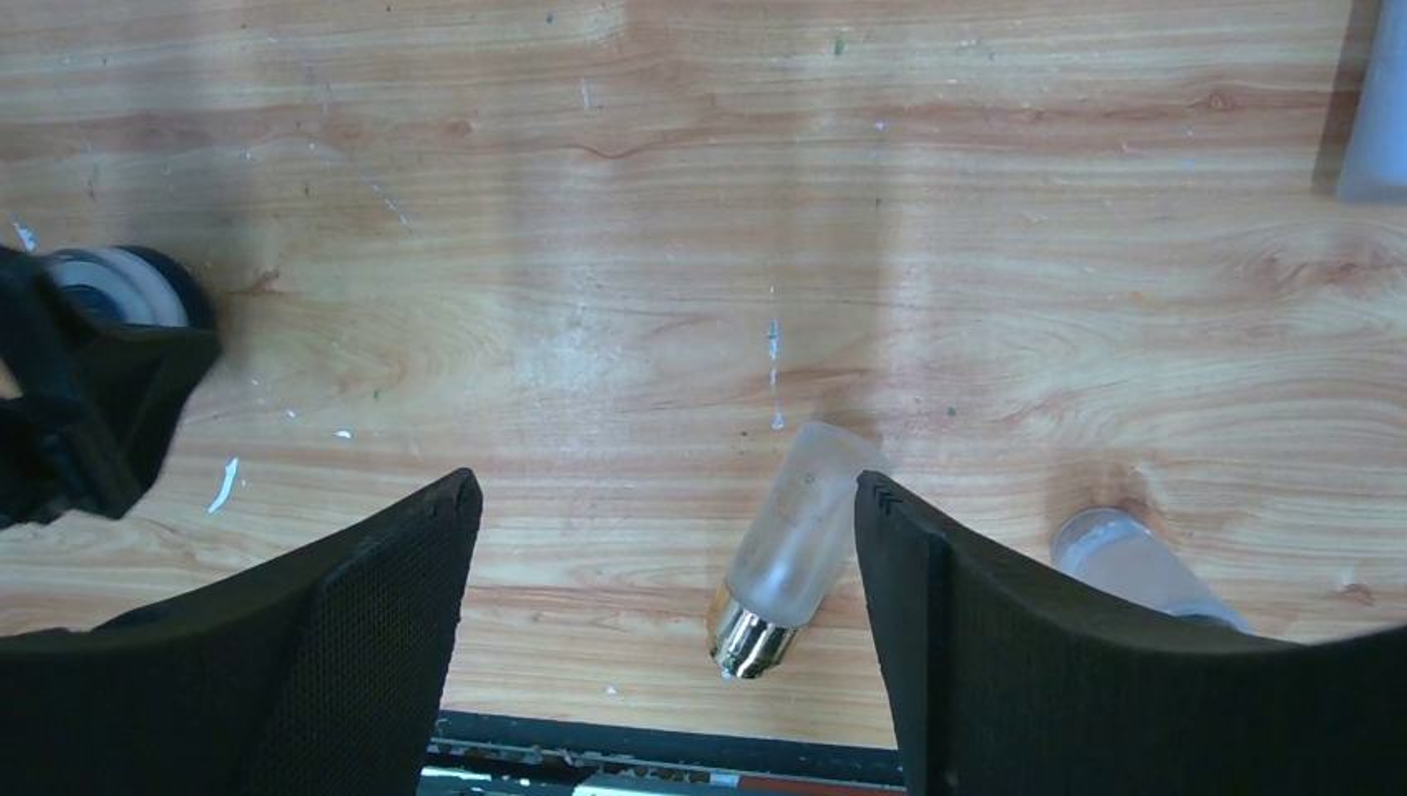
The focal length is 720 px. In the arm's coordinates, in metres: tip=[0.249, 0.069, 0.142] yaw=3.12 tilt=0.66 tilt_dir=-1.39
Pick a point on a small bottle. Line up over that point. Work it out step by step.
Small bottle: pixel (798, 543)
Going straight down, the gripper lands at: (734, 372)
Offset right in the picture ≈ 0.027 m
Offset up in the picture ≈ -0.053 m
Picture right, in the arm's axes = (cos(yaw), sin(yaw)) = (cos(3.12), sin(3.12)) = (-1.000, 0.022)
Picture up, in the arm's axes = (-sin(yaw), cos(yaw)) = (-0.022, -1.000)
Move = offset right * picture right + offset up * picture up = 0.027 * (-1.000, 0.022) + (-0.053) * (-0.022, -1.000) = (-0.026, 0.054) m
Target = tip + move = (0.249, 0.069) + (-0.026, 0.054) = (0.223, 0.123) m
Length of the move = sqrt((-0.026)^2 + 0.054^2) = 0.060 m
Lined up before moving (within 0.02 m)? 0.060 >= 0.02, so no
